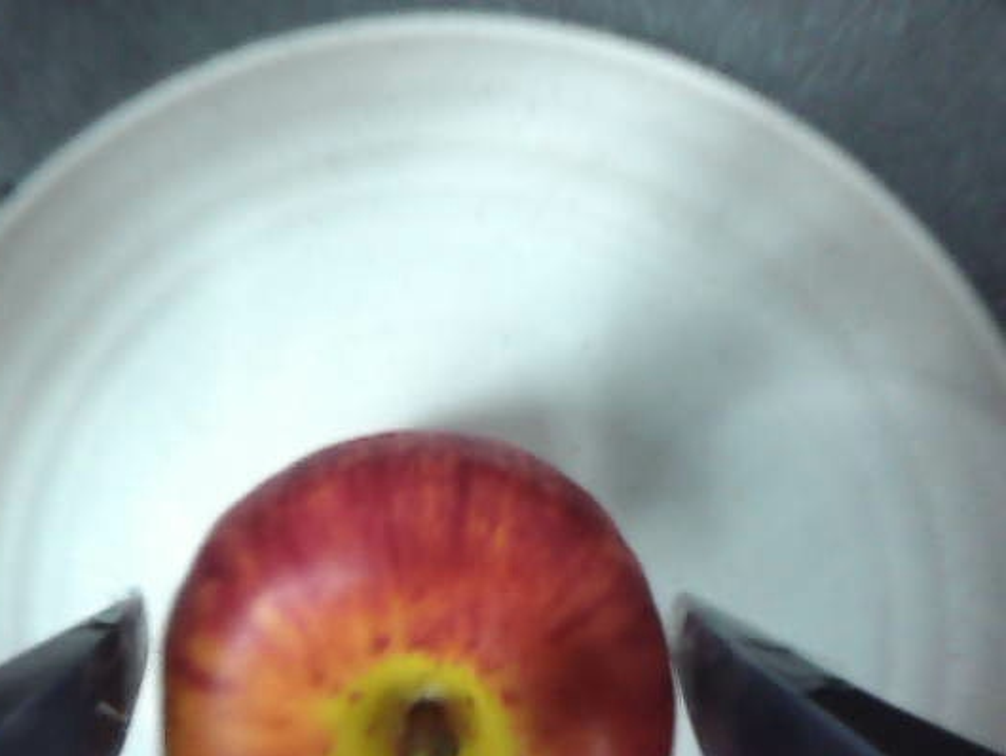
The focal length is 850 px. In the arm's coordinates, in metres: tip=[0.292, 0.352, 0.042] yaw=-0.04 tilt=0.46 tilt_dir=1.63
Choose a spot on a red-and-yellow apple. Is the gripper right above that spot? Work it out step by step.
Red-and-yellow apple: at (418, 665)
Where the gripper would land: (412, 618)
Error right in the picture ≈ 0.002 m
Error up in the picture ≈ -0.002 m
Picture right, in the arm's axes = (cos(yaw), sin(yaw)) = (cos(-0.04), sin(-0.04)) = (0.999, -0.040)
Picture up, in the arm's axes = (-sin(yaw), cos(yaw)) = (0.040, 0.999)
Move = error right * picture right + error up * picture up = 0.002 * (0.999, -0.040) + (-0.002) * (0.040, 0.999) = (0.002, -0.002) m
Goal = tip + move = (0.292, 0.352) + (0.002, -0.002) = (0.294, 0.350) m
Length of the move = sqrt(0.002^2 + (-0.002)^2) = 0.003 m
Lined up (within 0.02 m)? 0.003 < 0.02, so yes
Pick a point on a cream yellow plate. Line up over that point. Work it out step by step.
Cream yellow plate: at (363, 230)
Where the gripper would land: (412, 618)
Error right in the picture ≈ -0.010 m
Error up in the picture ≈ 0.067 m
Picture right, in the arm's axes = (cos(yaw), sin(yaw)) = (cos(-0.04), sin(-0.04)) = (0.999, -0.040)
Picture up, in the arm's axes = (-sin(yaw), cos(yaw)) = (0.040, 0.999)
Move = error right * picture right + error up * picture up = -0.010 * (0.999, -0.040) + 0.067 * (0.040, 0.999) = (-0.007, 0.067) m
Goal = tip + move = (0.292, 0.352) + (-0.007, 0.067) = (0.285, 0.419) m
Length of the move = sqrt((-0.007)^2 + 0.067^2) = 0.067 m
Already lined up (within 0.02 m)? 0.067 >= 0.02, so no
